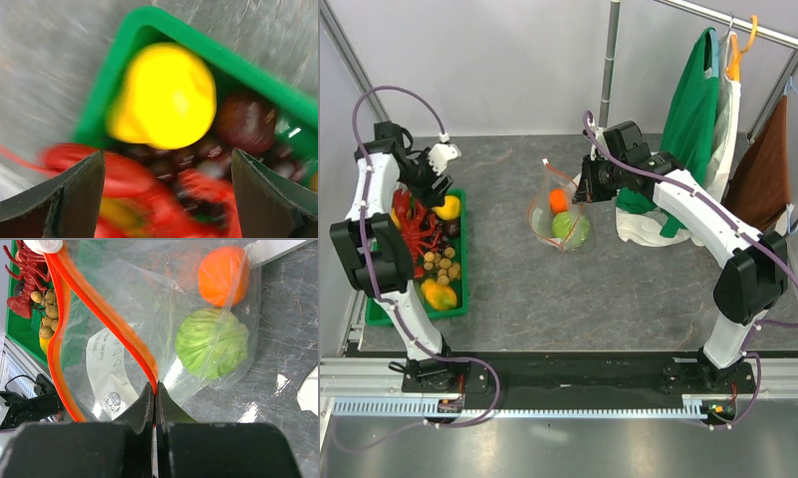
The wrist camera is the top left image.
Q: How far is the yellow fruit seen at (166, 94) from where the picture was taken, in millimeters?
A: Roughly 185 mm from the viewpoint.
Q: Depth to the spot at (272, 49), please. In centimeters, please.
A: Its depth is about 23.2 cm.
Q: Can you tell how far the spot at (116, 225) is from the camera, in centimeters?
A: Close to 22.3 cm.
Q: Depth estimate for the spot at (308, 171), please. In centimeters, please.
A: I'd estimate 22.1 cm.
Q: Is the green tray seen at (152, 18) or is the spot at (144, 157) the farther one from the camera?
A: I'd go with the spot at (144, 157).
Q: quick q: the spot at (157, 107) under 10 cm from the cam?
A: No
